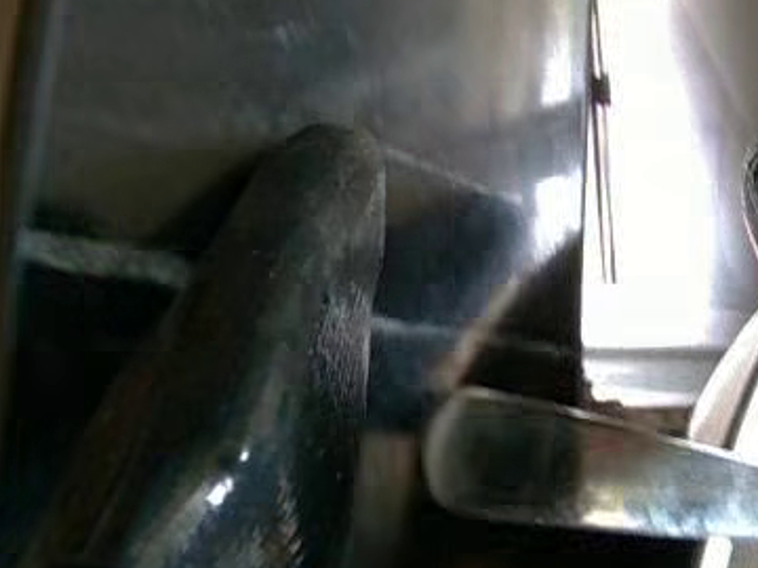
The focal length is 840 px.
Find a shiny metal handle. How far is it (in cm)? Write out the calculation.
Location: (615, 470)
Endpoints: (643, 536), (656, 434)
Apparent size = sqrt((656 - 643)^2 + (536 - 434)^2) = 103 px
True size ≈ 1.3 cm
Depth = focal length * true size / apparent size = 840 * 1.3 / 103 = 10.6 cm
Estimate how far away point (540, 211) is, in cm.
13.0
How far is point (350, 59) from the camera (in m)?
0.110
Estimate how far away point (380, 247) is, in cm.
8.7
